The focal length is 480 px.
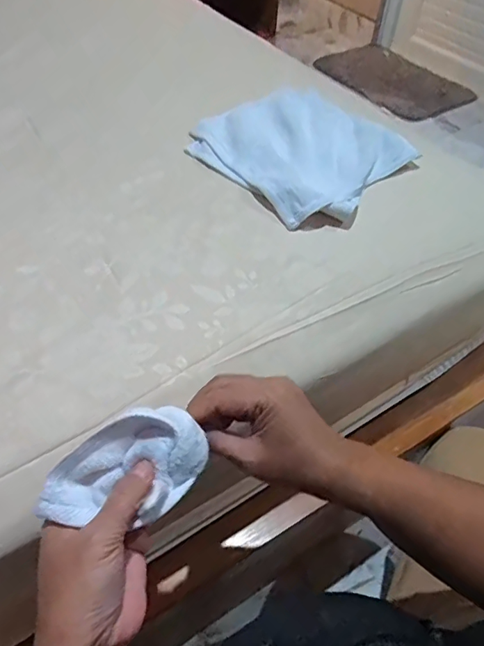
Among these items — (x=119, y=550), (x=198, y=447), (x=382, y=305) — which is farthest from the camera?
(x=382, y=305)

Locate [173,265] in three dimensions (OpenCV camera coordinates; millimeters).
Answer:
(-70, -59, 492)

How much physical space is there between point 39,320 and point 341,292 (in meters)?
0.295

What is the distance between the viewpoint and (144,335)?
43.9 centimetres

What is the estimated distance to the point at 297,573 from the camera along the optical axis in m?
0.736

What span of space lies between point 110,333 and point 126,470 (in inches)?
5.81

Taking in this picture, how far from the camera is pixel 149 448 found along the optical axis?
1.055 feet

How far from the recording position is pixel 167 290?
1.541 feet

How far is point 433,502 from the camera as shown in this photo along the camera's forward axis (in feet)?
1.136

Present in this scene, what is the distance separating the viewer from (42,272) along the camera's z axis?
18.78 inches

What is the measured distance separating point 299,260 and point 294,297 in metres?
0.045

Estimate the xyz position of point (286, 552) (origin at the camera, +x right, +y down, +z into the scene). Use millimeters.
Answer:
(68, 352, 739)

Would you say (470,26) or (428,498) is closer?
(428,498)

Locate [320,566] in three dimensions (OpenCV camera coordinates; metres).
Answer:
(0.122, 0.378, 0.745)

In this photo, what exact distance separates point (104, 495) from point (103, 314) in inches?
7.13

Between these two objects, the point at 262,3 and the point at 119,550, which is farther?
the point at 262,3

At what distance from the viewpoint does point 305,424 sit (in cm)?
35.1

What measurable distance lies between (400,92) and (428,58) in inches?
7.91

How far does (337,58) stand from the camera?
1857 millimetres

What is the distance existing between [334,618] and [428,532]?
0.089 m

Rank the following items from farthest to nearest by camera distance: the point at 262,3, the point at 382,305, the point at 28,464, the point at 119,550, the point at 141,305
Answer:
the point at 262,3
the point at 382,305
the point at 141,305
the point at 28,464
the point at 119,550

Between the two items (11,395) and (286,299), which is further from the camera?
(286,299)

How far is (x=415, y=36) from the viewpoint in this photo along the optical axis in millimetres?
1831
